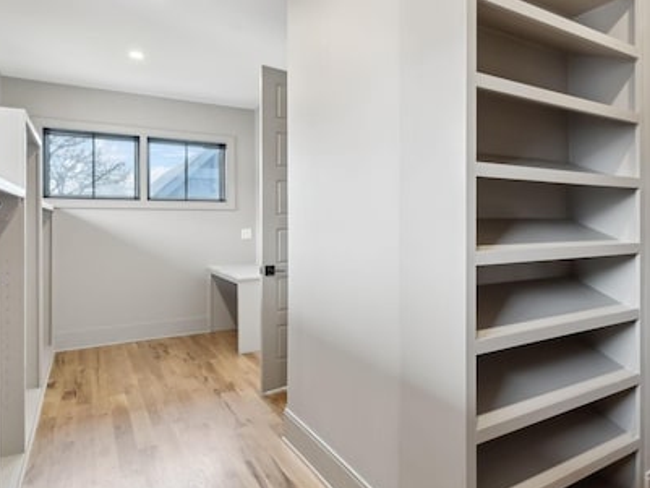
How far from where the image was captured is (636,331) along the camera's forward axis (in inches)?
68.8

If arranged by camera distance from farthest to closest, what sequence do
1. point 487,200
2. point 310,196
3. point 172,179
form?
point 172,179 > point 310,196 > point 487,200

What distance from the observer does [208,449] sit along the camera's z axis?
8.54ft

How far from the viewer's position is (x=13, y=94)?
474 centimetres

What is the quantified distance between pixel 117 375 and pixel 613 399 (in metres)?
3.58

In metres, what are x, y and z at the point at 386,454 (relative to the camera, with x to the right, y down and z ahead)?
(0.23, 0.78, 1.74)

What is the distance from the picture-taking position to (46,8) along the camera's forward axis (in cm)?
325

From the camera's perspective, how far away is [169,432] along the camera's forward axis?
287 centimetres

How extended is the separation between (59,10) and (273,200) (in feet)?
5.45

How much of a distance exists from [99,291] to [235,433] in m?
2.87

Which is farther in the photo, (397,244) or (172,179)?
(172,179)

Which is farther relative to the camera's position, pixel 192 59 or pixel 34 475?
pixel 192 59

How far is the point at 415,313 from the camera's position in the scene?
1556mm

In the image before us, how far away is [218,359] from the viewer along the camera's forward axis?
4.37 metres

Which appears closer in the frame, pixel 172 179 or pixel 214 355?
pixel 214 355

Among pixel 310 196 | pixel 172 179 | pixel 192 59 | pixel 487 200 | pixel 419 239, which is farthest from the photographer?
pixel 172 179

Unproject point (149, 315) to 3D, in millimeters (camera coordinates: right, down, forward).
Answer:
(-1748, 743, 5229)

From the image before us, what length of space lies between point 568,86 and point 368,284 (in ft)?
4.06

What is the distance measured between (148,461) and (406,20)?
7.71 ft

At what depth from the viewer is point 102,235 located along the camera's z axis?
16.7 ft

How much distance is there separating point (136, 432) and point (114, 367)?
59.6 inches

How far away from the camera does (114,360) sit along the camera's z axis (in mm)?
4456

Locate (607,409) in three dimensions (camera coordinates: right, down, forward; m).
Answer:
(1.20, 0.70, 1.86)
